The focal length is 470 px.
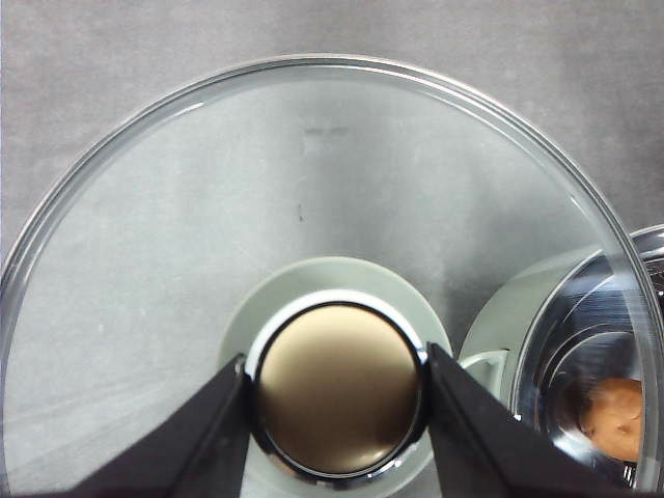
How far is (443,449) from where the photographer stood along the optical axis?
0.105 metres

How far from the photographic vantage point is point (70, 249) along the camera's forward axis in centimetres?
40.9

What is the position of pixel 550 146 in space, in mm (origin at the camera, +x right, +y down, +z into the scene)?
(76, -38, 175)

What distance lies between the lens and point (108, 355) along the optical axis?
0.388 m

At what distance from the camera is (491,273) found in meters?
0.407

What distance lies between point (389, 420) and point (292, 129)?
0.368m

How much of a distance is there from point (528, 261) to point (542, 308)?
0.150m

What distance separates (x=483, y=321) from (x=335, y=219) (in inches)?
5.97

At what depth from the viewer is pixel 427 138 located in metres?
0.437

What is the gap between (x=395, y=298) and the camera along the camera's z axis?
0.132 metres

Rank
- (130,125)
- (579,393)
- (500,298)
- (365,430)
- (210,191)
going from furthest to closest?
1. (210,191)
2. (500,298)
3. (579,393)
4. (130,125)
5. (365,430)

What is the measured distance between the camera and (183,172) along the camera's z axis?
16.80 inches

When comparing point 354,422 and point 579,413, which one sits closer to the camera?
point 354,422

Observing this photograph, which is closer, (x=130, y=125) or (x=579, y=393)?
(x=130, y=125)

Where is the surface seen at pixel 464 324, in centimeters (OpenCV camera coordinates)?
(10.0, 6.4, 39.6)

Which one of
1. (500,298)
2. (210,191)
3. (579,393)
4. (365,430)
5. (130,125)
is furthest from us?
(210,191)

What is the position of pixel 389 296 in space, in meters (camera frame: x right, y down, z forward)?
(0.012, 0.013, 0.129)

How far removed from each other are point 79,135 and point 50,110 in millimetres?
40

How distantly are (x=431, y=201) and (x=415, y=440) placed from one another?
33.2 centimetres

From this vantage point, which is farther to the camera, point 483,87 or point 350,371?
point 483,87

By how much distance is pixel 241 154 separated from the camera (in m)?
0.432

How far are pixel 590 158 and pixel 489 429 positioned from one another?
0.414 meters

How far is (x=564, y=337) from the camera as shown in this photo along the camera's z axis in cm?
28.4
